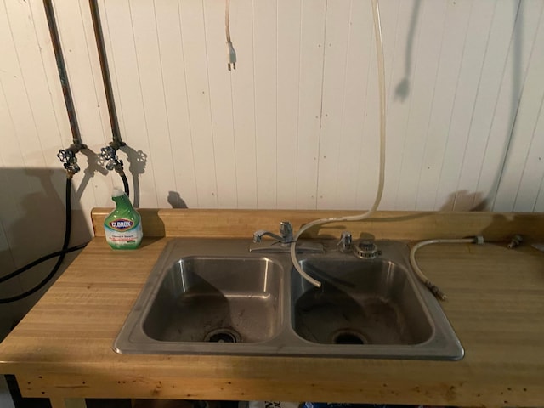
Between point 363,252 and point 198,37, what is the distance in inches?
28.9

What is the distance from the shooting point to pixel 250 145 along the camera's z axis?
1180 mm

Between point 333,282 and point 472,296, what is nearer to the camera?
point 472,296

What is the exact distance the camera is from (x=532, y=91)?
1.09m

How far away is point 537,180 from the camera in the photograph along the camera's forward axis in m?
1.20

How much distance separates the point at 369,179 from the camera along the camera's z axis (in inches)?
47.6

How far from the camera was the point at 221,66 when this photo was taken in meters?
1.09

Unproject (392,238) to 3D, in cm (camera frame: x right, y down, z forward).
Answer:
(36, 10, 120)

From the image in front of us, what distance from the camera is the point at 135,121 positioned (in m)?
1.15

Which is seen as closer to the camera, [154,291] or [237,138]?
[154,291]

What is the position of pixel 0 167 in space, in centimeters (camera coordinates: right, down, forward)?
(-82, -11, 120)

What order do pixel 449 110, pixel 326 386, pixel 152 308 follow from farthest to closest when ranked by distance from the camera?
1. pixel 449 110
2. pixel 152 308
3. pixel 326 386

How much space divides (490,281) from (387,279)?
10.0 inches

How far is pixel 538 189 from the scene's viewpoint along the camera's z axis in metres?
1.22

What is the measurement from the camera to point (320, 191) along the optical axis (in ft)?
4.05

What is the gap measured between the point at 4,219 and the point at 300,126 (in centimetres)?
98

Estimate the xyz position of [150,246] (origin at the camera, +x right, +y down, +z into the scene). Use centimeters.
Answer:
(-36, 13, 117)

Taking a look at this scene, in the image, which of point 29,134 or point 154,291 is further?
point 29,134

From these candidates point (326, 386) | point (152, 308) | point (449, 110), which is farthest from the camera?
point (449, 110)

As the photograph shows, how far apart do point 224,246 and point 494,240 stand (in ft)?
2.64

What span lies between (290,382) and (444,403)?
11.9 inches

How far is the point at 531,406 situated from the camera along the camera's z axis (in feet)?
2.53

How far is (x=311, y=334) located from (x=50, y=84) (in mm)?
1001
